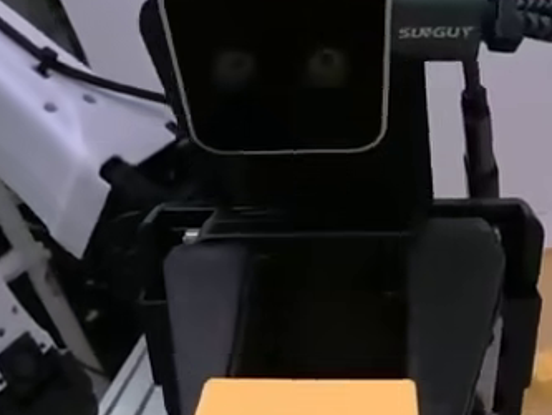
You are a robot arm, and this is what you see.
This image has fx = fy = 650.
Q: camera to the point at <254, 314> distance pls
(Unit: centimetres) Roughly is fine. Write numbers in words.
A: fourteen centimetres
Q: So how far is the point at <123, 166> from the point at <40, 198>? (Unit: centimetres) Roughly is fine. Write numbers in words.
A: four centimetres
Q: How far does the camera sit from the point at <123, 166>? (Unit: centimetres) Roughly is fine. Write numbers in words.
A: twenty-seven centimetres
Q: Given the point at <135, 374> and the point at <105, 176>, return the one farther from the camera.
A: the point at <135, 374>
